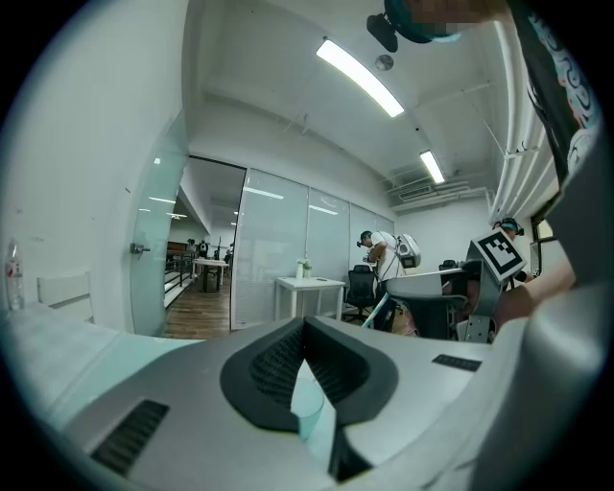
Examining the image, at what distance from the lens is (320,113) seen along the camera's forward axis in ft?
6.163

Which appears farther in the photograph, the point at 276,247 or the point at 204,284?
the point at 204,284

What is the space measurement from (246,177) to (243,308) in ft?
5.959

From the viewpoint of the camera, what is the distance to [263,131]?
6.618 ft

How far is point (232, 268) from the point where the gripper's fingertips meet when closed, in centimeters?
189.9

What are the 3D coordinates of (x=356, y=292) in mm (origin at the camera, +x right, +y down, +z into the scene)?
(852, 839, 2336)

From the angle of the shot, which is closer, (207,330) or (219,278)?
(207,330)

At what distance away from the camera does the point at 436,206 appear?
3.443 metres

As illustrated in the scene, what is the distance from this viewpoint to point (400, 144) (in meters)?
2.263

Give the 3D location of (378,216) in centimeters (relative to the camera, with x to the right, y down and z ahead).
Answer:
(195.9, -76.1, 367.5)

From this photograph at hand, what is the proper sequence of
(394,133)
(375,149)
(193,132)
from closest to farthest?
(193,132) < (394,133) < (375,149)

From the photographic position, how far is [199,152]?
1.509 metres

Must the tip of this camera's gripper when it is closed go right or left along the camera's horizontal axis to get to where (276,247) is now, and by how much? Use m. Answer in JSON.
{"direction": "left", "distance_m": 0.443}

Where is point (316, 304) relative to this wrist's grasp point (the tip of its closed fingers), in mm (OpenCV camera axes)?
(148, 939, 2155)

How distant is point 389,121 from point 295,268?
2962mm

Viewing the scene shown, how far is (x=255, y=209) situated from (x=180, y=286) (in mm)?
2855

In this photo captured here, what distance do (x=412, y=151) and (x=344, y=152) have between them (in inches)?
58.20

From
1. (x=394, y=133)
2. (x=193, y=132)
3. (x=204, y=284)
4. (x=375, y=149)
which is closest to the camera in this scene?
(x=193, y=132)

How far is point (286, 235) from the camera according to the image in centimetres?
217.8

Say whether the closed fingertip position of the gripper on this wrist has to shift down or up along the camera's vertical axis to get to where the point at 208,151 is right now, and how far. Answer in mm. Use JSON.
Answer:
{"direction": "up", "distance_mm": 1348}

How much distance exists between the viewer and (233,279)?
172.3cm

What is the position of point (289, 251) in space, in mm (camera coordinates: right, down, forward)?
(-265, 117, 2191)

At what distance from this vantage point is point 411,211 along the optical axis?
157.69 inches

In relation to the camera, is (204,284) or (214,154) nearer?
(214,154)

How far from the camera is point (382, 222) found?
12.355ft

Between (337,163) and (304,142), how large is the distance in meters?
0.867

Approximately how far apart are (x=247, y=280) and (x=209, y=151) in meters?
1.875
